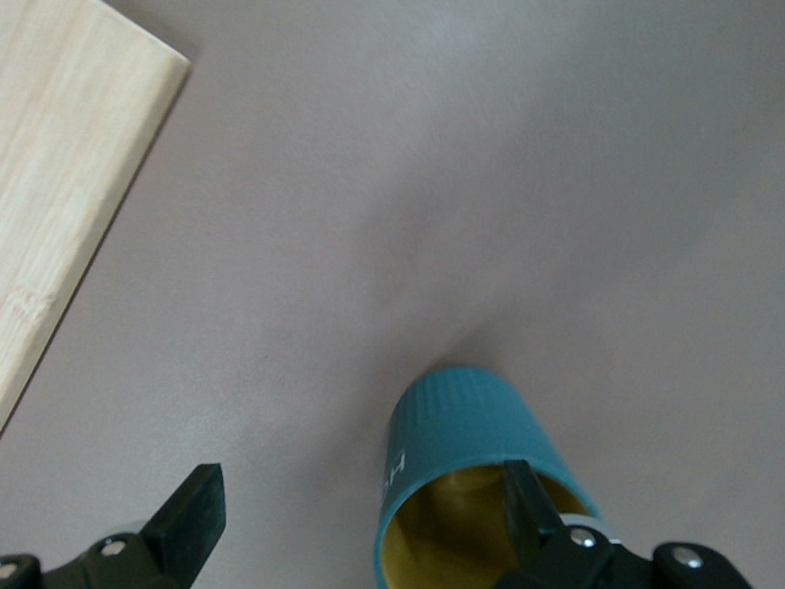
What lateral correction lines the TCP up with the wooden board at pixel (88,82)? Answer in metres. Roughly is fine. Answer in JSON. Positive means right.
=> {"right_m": -0.13}
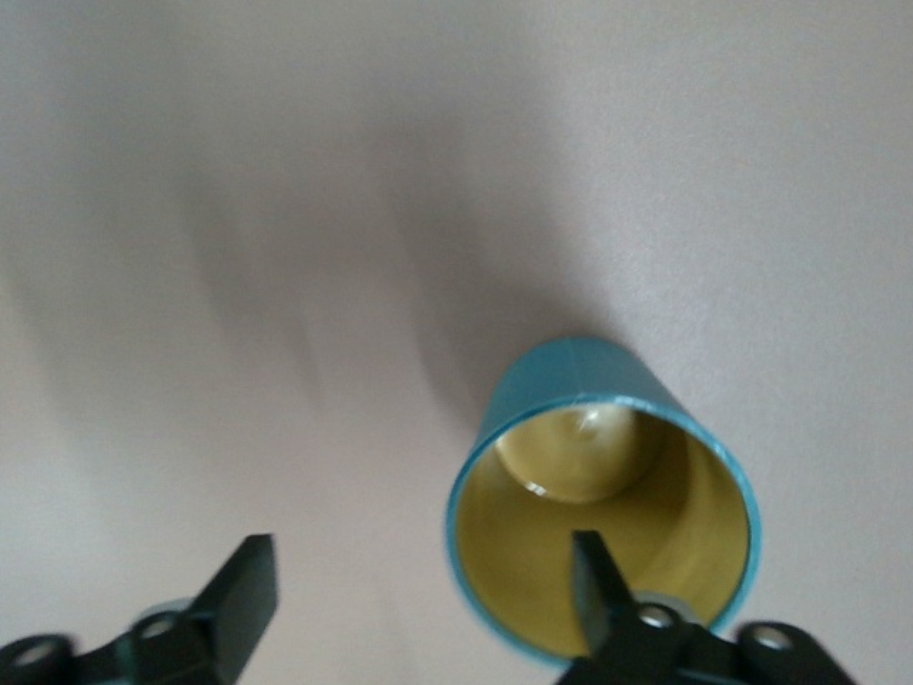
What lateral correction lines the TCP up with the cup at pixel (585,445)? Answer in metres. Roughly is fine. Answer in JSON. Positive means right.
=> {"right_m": 0.06}
